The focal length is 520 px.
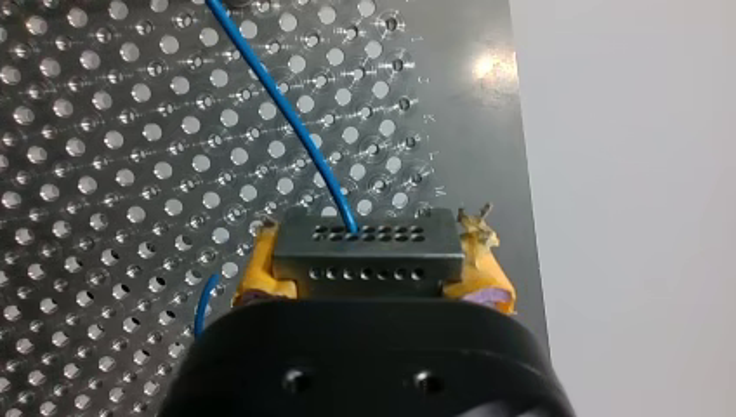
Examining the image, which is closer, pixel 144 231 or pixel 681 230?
pixel 144 231

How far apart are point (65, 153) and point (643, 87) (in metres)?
0.341

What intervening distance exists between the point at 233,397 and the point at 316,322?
0.018 metres

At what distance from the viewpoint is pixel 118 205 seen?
28.2 centimetres

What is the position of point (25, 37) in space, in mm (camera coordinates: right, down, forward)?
(-172, -93, 261)

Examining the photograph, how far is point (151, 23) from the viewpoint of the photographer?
0.266 meters

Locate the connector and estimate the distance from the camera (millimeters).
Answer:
(365,249), 120 millimeters

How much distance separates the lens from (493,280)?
0.121 metres

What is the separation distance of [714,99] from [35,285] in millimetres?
425

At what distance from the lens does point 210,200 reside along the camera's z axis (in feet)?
0.930

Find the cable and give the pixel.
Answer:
(287, 112)

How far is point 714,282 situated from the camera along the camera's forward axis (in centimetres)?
36.7

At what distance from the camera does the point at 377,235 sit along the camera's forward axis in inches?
4.92

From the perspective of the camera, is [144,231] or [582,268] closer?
[144,231]

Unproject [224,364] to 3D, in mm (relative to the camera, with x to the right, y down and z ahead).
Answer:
(-22, 21, 78)

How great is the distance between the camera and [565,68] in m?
0.327

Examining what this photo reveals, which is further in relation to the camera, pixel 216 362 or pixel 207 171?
pixel 207 171

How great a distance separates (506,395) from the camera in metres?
0.073

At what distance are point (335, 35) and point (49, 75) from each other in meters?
0.149
